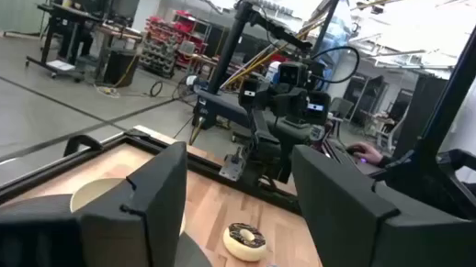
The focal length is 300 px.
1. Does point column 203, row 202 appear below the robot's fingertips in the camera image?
yes
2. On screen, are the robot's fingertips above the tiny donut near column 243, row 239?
yes
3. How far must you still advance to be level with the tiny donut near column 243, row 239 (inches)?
11.1 inches
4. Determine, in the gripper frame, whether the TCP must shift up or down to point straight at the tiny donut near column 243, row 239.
down
